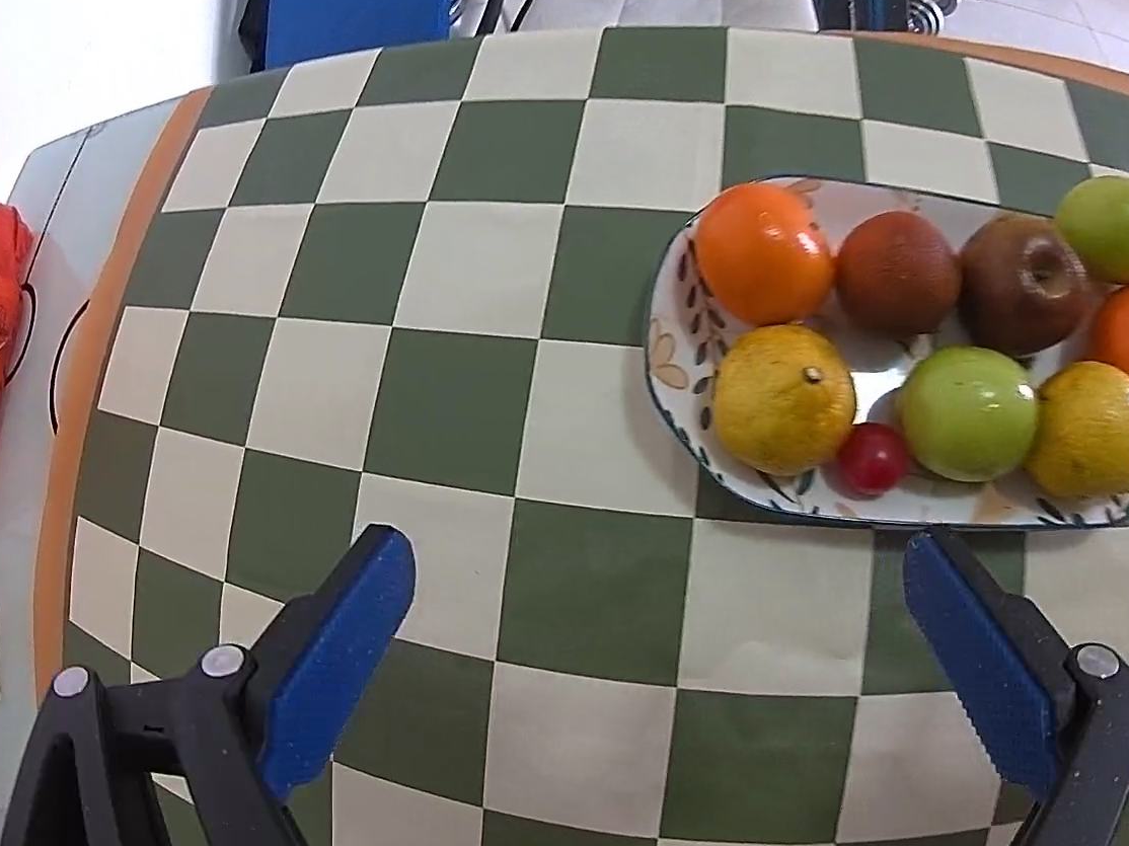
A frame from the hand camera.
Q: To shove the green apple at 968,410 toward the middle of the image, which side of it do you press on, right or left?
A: right
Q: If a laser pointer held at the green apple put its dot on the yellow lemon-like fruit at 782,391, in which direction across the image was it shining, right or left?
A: left
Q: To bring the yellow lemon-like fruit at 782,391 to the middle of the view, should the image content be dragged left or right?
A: left
